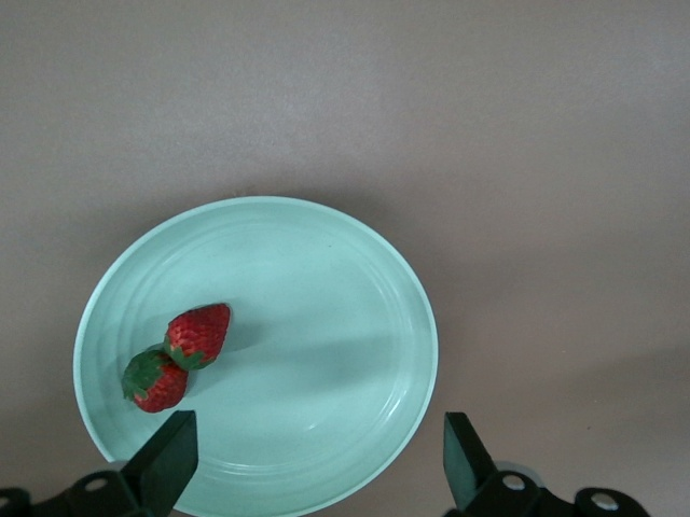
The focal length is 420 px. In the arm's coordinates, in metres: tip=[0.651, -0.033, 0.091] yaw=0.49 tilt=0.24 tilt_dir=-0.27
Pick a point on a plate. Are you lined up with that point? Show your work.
Plate: pixel (356, 270)
Where the gripper would land: (304, 329)
Gap right in the picture ≈ 0.032 m
Gap up in the picture ≈ 0.035 m
Picture right, in the arm's axes = (cos(yaw), sin(yaw)) = (cos(0.49), sin(0.49)) = (0.882, 0.471)
Picture up, in the arm's axes = (-sin(yaw), cos(yaw)) = (-0.471, 0.882)
Move = gap right * picture right + gap up * picture up = 0.032 * (0.882, 0.471) + 0.035 * (-0.471, 0.882) = (0.012, 0.046) m
New position = tip + move = (0.651, -0.033) + (0.012, 0.046) = (0.663, 0.013) m
Length of the move = sqrt(0.012^2 + 0.046^2) = 0.048 m
Lined up (within 0.02 m)? 0.048 >= 0.02, so no
